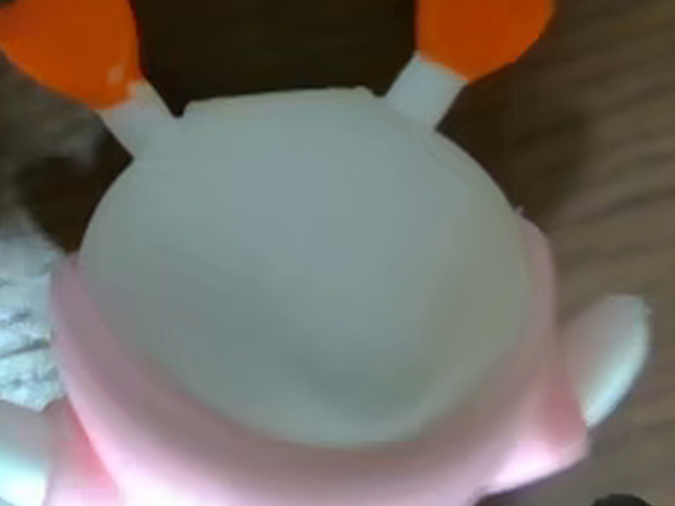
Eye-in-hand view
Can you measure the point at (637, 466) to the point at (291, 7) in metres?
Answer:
Roughly 0.086 m
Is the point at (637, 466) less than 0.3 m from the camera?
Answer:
Yes
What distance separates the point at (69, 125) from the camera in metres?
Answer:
Roughly 0.119 m
